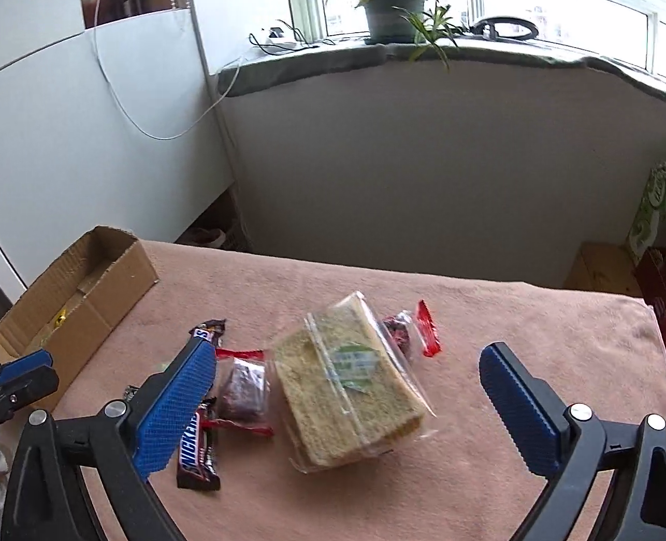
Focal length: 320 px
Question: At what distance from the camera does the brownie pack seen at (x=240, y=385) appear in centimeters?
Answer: Approximately 22.0 centimeters

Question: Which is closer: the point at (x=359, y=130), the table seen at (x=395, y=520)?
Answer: The table seen at (x=395, y=520)

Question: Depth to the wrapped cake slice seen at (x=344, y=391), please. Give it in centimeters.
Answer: Approximately 18.9 centimeters

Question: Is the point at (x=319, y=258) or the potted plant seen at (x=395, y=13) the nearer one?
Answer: The potted plant seen at (x=395, y=13)

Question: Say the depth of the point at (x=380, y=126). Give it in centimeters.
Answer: Approximately 62.5 centimeters

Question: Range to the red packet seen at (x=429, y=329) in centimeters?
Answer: Approximately 23.8 centimeters

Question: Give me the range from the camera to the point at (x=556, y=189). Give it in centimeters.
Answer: Approximately 57.7 centimeters

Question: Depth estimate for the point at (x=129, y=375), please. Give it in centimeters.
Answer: Approximately 26.8 centimeters

